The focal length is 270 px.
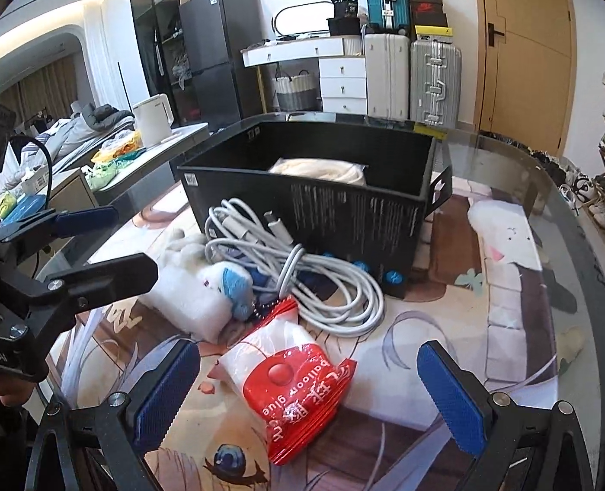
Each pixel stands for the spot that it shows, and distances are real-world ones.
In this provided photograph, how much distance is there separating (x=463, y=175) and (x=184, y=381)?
0.390 m

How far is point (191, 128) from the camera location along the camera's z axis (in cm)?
106.7

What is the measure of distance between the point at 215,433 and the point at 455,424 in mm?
112

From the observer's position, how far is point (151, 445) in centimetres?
5.2

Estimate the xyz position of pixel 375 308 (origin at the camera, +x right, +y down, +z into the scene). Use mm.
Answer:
(42, 36, 147)

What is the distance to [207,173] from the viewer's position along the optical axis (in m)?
0.171

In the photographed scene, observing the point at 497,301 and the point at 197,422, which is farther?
the point at 497,301

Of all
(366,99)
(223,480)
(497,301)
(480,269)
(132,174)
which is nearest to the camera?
(223,480)

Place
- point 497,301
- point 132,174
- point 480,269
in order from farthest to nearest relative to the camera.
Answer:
1. point 132,174
2. point 480,269
3. point 497,301

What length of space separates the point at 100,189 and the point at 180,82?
2.127 meters

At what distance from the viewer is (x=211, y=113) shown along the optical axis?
7.243ft

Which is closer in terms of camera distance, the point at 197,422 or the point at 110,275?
the point at 110,275

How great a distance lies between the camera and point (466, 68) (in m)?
1.472

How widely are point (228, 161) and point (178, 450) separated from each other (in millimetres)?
225

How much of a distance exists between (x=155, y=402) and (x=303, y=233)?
4.90 inches

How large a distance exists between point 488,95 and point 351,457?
2.471 m

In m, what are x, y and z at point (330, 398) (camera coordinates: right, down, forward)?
(0.012, 0.067, 0.103)

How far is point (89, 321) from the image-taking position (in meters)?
0.169

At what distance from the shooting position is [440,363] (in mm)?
82

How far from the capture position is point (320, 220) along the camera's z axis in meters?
0.151

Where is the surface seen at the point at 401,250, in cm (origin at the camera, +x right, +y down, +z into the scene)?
(5.3, 0.2, 13.7)

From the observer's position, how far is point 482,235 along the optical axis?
0.652 feet

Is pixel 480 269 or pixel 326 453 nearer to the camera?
pixel 326 453
